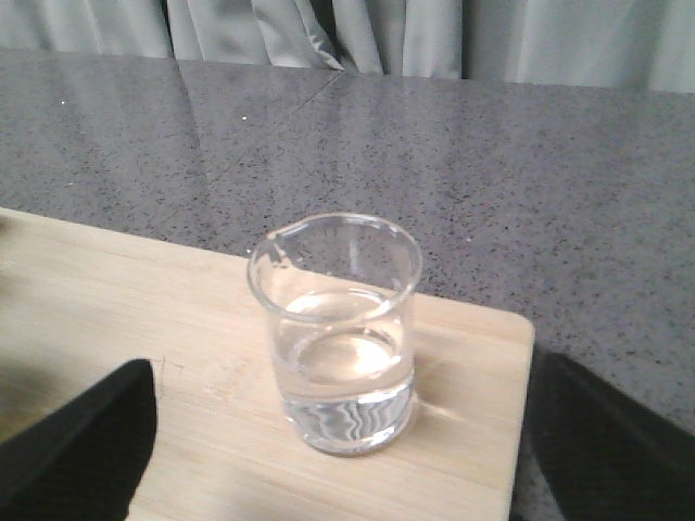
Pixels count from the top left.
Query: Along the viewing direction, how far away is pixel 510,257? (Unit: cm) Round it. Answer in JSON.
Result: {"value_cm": 27}
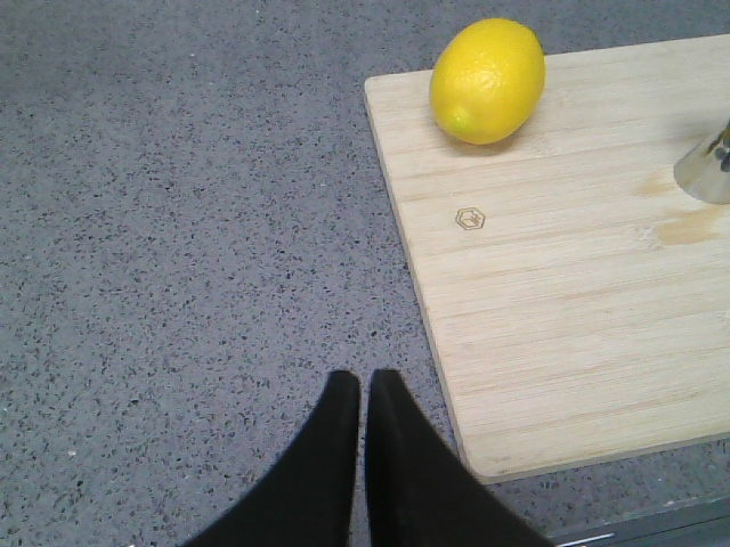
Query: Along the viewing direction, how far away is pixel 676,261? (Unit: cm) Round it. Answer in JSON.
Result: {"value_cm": 31}
